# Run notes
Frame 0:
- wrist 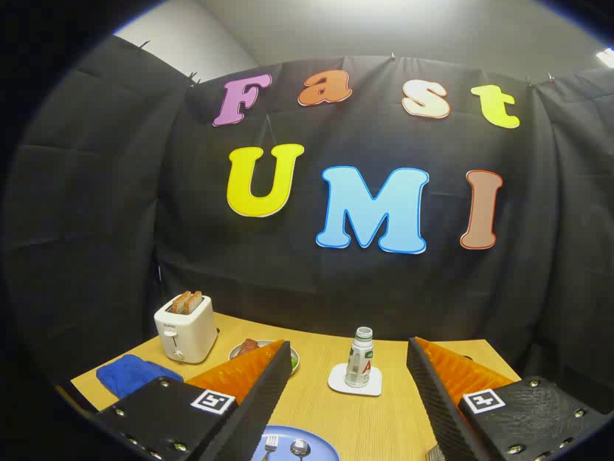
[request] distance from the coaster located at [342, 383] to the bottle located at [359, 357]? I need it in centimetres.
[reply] 12.4 cm
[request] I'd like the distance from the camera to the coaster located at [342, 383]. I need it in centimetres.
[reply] 49.4 cm
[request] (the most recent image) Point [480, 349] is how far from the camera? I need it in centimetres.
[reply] 57.5 cm
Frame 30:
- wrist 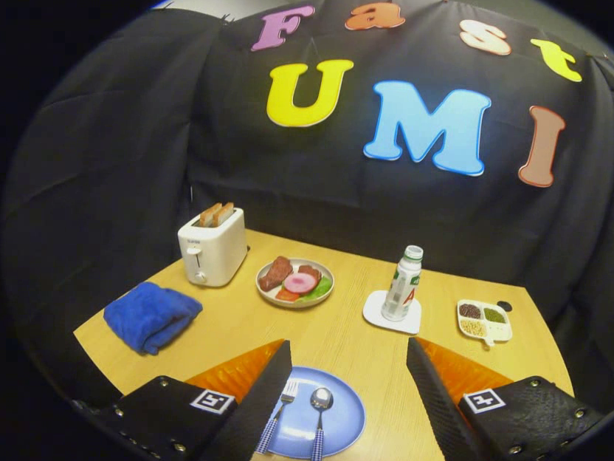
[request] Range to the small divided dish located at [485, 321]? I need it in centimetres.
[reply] 44.2 cm
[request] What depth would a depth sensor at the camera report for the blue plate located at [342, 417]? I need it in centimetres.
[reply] 25.2 cm
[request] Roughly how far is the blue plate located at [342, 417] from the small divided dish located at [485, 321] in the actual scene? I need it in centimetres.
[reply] 45.1 cm
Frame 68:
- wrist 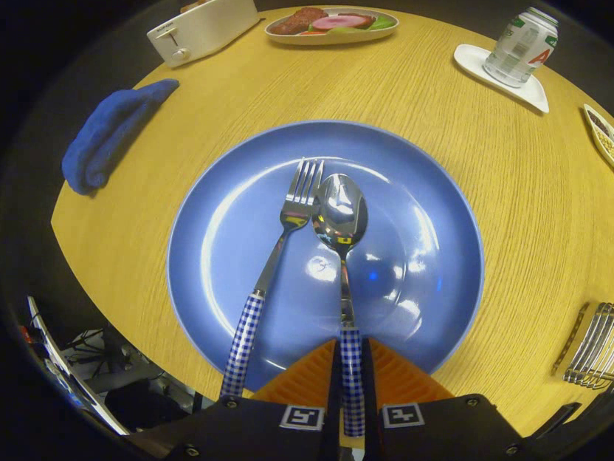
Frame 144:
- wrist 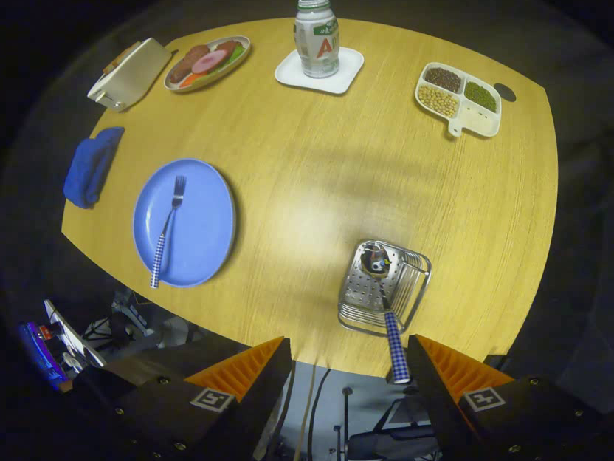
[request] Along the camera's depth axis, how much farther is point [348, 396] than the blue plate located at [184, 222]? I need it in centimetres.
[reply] 58.1 cm
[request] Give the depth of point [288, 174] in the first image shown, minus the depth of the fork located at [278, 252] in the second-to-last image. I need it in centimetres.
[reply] 65.7 cm
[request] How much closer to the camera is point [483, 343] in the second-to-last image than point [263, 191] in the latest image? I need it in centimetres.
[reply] 21.4 cm
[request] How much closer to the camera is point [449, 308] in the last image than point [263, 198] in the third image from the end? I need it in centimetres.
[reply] 59.5 cm
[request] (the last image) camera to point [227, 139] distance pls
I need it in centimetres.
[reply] 35.6 cm
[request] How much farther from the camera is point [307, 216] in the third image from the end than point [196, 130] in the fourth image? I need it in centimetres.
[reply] 46.8 cm
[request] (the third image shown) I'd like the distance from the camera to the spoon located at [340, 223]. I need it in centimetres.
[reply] 15.5 cm
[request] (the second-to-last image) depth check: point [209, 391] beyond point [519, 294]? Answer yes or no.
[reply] Yes
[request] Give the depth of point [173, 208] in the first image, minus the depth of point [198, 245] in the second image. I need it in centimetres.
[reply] 45.1 cm
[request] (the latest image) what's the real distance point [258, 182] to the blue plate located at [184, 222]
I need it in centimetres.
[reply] 13.8 cm
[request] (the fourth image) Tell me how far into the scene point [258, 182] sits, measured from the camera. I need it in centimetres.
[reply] 34.1 cm
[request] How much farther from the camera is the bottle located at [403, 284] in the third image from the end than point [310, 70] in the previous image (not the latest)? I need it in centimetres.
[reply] 22.6 cm
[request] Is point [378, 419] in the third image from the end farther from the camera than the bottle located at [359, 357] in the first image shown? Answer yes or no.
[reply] No
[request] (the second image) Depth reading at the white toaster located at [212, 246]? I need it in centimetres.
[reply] 54.8 cm
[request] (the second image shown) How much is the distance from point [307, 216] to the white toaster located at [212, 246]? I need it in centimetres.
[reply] 37.9 cm
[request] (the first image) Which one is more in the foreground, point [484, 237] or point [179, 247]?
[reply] Point [484, 237]
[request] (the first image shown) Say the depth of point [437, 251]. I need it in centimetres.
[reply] 67.6 cm
